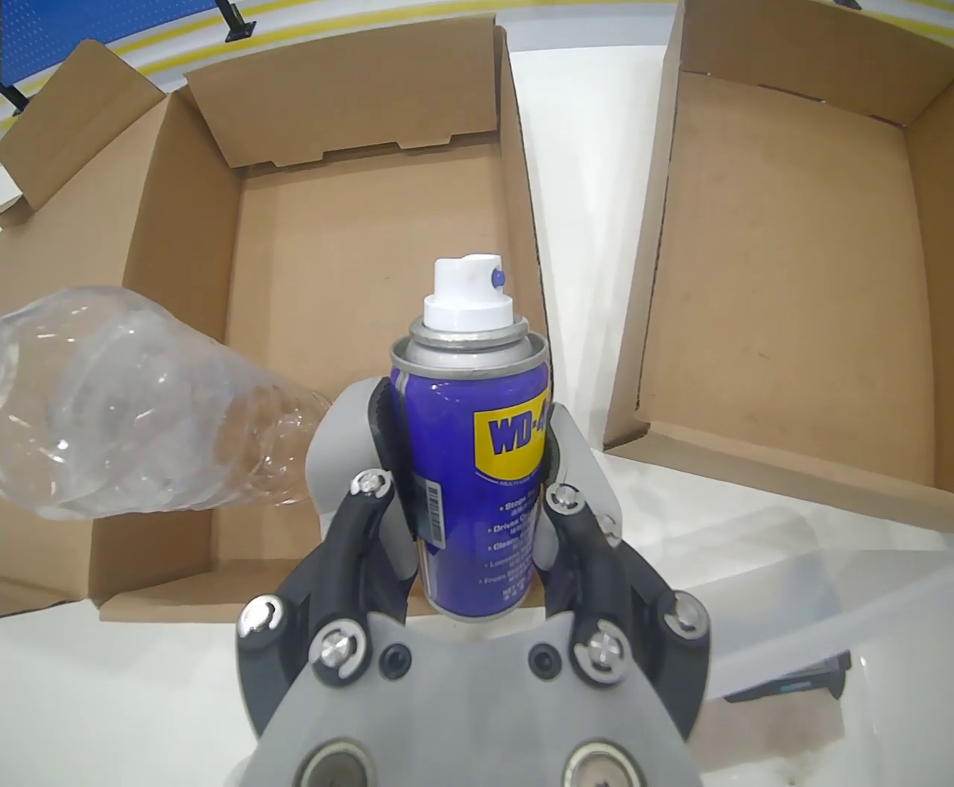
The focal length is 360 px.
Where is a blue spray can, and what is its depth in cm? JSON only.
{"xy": [472, 373], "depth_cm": 9.1}
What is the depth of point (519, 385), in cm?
9.5
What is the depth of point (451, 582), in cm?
12.1
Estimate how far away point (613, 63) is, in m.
0.267
